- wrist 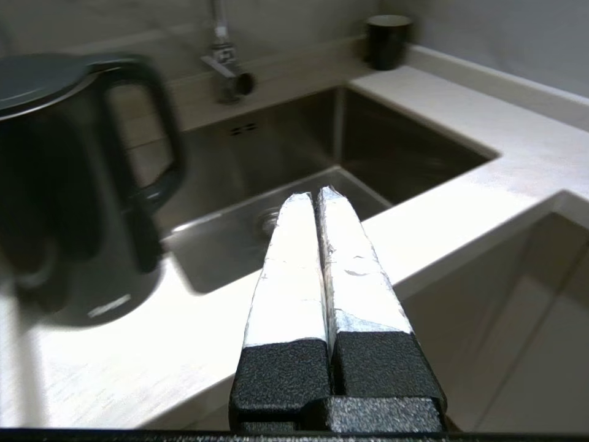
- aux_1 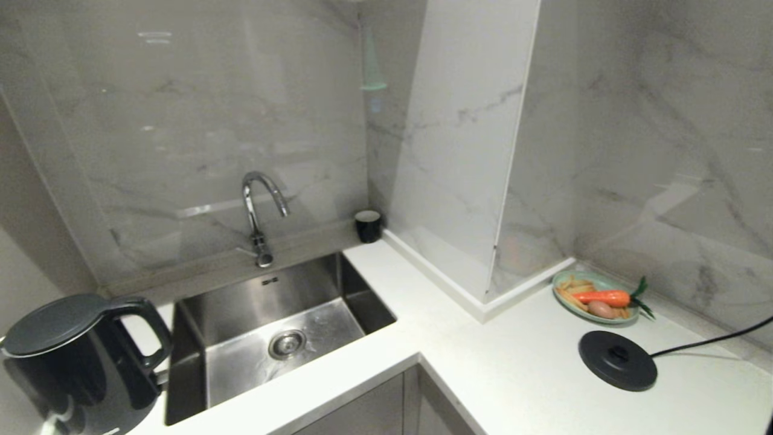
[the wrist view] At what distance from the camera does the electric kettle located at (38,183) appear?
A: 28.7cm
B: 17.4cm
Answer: A
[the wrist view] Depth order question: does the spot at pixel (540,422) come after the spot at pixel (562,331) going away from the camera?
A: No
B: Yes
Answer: B
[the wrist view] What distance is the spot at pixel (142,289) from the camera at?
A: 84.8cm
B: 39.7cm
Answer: B
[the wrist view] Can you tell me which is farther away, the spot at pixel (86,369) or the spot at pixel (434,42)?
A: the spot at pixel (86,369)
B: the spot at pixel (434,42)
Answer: B
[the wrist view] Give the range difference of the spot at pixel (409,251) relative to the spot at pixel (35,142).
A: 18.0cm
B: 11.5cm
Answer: A
